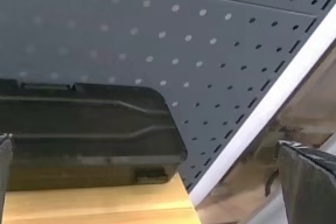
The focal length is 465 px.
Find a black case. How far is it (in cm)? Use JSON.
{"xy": [39, 134], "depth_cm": 30.9}
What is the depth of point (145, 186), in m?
0.36
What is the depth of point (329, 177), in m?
0.10
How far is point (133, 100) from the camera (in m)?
0.36
